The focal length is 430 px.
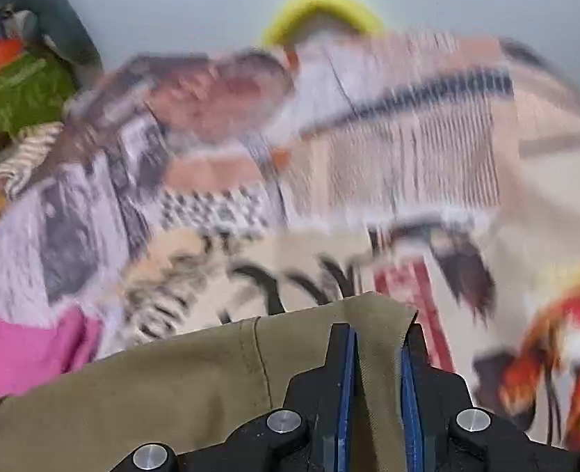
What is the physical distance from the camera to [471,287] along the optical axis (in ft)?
0.918

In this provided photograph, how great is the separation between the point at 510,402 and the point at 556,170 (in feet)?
0.597

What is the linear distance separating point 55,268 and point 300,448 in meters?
0.483

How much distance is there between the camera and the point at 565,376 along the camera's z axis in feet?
0.578

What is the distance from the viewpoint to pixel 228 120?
19.91 inches

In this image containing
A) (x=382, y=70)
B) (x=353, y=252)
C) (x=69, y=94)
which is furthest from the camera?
(x=69, y=94)

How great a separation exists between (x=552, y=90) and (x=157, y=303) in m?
0.388

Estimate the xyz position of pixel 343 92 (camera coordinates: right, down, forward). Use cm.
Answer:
(5.6, -15.8, 45.3)

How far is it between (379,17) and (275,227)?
1.007m

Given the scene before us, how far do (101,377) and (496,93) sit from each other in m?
0.372

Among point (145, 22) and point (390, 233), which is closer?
point (390, 233)

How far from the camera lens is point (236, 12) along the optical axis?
123.1 cm

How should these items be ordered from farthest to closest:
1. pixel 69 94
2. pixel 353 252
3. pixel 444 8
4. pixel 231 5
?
pixel 69 94 > pixel 231 5 > pixel 444 8 > pixel 353 252

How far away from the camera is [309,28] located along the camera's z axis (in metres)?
1.193

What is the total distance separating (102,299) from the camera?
1.313 feet

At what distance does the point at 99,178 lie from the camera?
523mm

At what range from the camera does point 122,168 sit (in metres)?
0.522

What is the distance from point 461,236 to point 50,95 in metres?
1.559

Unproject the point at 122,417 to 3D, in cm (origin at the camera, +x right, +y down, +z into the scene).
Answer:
(-7.4, 7.5, 16.1)

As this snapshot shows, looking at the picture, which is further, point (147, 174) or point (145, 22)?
point (145, 22)

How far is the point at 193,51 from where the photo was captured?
1363 millimetres

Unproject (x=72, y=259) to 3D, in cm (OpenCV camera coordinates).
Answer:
(-26.4, 2.7, 47.0)

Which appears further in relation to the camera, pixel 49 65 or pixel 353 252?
pixel 49 65
